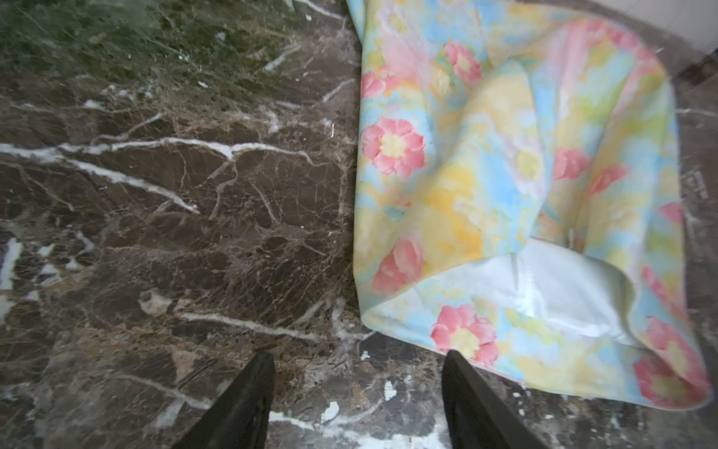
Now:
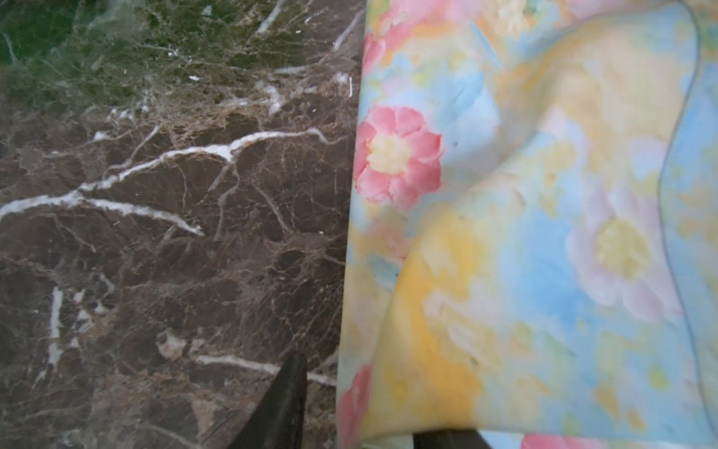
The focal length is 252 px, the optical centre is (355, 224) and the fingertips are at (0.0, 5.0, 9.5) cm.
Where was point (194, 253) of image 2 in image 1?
[188, 227]
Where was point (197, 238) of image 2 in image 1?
[192, 215]
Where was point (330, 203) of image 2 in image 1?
[311, 207]
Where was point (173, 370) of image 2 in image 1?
[155, 324]
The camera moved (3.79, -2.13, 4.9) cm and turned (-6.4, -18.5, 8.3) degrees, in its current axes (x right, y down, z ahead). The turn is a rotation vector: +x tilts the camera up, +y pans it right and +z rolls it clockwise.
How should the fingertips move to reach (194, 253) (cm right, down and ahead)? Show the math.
In image 1: (188, 227)
Lens distortion: small
With the camera's turn undone = (188, 227) rotated by (6.4, 18.5, -8.3) degrees = (287, 216)
Shift in x = 287 - 194 = 93 px
Pixels from centre = 287 - 355 = -68 px
Depth = (focal length * move right - pixels from centre * move ahead) / shift = (252 * 3.79 - (-68) * 4.9) / 93 = (955.08 - (-333.2)) / 93 = 1288.28 / 93 = 13.9 cm
Right of the camera = (x - centre x) * depth / focal length = (194 - 355) * 13.9 / 252 = -8.9 cm
Down from the camera = (y - centre y) * depth / focal length = (253 - 224) * 13.9 / 252 = 1.6 cm
Offset = (right, down, depth) - fingertips = (-8.9, 1.6, 13.9) - (0.0, 5.0, 9.5) = (-8.9, -3.4, 4.4) cm
Between the fingers? no
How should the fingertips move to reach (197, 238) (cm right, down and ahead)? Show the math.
In image 1: (192, 215)
Lens distortion: small
With the camera's turn undone = (192, 215) rotated by (6.4, 18.5, -8.3) degrees = (288, 205)
Shift in x = 288 - 197 = 91 px
Pixels from centre = 288 - 355 = -67 px
Depth = (focal length * move right - pixels from centre * move ahead) / shift = (252 * 3.79 - (-67) * 4.9) / 91 = (955.08 - (-328.3)) / 91 = 1283.38 / 91 = 14.1 cm
Right of the camera = (x - centre x) * depth / focal length = (197 - 355) * 14.1 / 252 = -8.8 cm
Down from the camera = (y - centre y) * depth / focal length = (238 - 224) * 14.1 / 252 = 0.8 cm
Offset = (right, down, depth) - fingertips = (-8.8, 0.8, 14.1) - (0.0, 5.0, 9.5) = (-8.8, -4.2, 4.6) cm
Between the fingers? no
